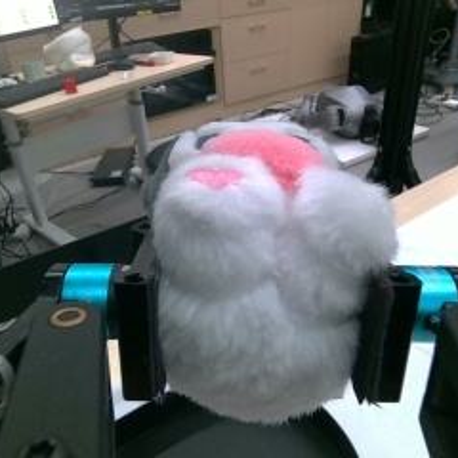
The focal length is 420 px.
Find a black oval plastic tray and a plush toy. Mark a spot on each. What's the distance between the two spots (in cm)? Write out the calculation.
Black oval plastic tray: pixel (252, 434), depth ≈ 30.3 cm
Plush toy: pixel (266, 277), depth ≈ 7.6 cm
Offset in the image plane ≈ 14.4 cm
Depth offset = 30.3 - 7.6 = 22.7 cm
Total distance = √(offset in the image plane² + depth offset²) = √(14.4² + 22.7²) = 26.9 cm
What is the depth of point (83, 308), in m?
0.07
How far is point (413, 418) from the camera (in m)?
0.30
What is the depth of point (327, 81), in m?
3.30
